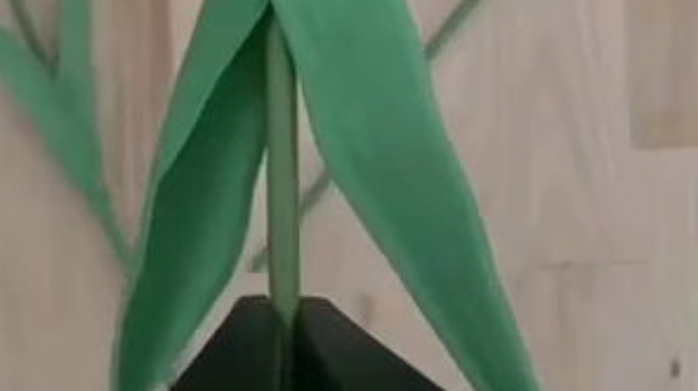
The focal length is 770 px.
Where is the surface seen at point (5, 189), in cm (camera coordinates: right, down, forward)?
(-13.6, -0.2, 28.5)

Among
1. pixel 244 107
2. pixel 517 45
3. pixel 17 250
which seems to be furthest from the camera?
pixel 517 45

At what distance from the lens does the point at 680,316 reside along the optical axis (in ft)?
1.114

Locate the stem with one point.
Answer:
(279, 269)

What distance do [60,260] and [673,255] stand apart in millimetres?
250

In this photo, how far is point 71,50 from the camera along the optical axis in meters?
0.286

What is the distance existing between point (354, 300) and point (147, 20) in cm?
14.0

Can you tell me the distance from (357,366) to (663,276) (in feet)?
0.937

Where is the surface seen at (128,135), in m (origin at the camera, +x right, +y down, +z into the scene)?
(-0.089, -0.024, 0.295)

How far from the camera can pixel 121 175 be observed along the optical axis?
0.295m

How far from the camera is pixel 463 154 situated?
12.66 inches

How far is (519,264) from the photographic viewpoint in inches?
12.85

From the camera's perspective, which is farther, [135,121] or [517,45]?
[517,45]

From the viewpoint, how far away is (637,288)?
33.6 centimetres

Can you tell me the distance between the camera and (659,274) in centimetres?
33.8

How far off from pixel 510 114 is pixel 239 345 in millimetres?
257

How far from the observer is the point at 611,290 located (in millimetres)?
334

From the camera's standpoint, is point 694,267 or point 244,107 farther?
point 694,267
